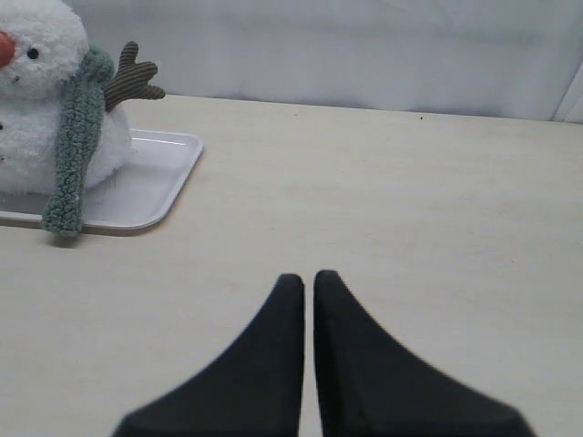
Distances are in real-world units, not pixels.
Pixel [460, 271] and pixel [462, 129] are 32 centimetres apart.
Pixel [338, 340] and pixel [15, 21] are 40 centimetres apart.
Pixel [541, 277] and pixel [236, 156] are 35 centimetres apart.
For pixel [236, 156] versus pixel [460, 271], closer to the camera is pixel [460, 271].
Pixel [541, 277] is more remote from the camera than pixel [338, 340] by 32 centimetres.
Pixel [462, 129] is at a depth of 66 centimetres.
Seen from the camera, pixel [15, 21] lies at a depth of 36 centimetres.
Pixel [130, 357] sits 31 centimetres from the camera.
